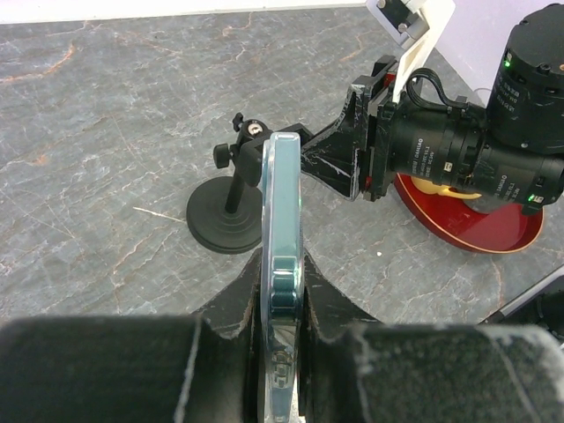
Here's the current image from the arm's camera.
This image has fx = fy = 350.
Prompt: Under 100 cm from the camera, pixel [93, 199]? Answer yes or no.
Response: Yes.

Prompt: what depth is the stand located at [225, 218] at
(Unit: centimetres) Just the number.
Response: 44.6

Prompt: Which has the larger distance to the camera, pixel [545, 186] or the phone located at [284, 194]?
Response: pixel [545, 186]

Prompt: What is the depth value of pixel [464, 375] (centimetres)? Just the number.
Response: 3.1

